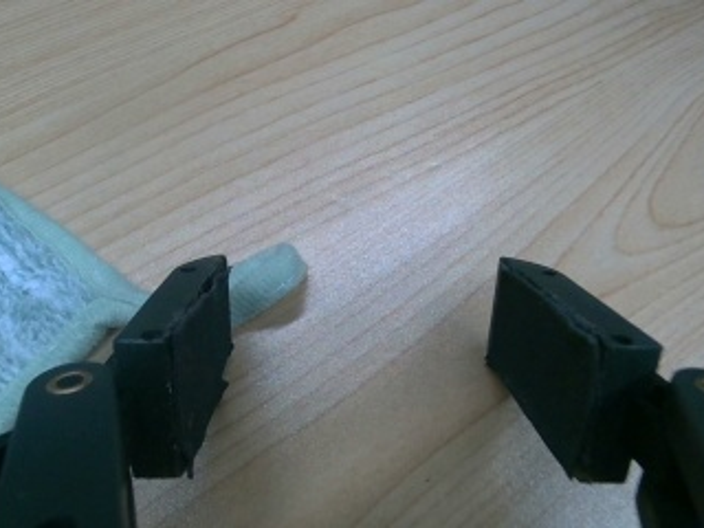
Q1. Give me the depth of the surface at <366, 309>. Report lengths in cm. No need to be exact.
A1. 11 cm.

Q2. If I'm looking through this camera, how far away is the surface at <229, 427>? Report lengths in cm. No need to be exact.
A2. 10 cm.

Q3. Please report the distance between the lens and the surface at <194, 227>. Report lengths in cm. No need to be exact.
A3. 12 cm.

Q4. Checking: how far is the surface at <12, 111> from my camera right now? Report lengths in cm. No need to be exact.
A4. 14 cm.

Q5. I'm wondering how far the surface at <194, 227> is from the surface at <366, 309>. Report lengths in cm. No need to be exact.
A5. 5 cm.

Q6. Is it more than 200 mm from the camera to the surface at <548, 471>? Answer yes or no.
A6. No.

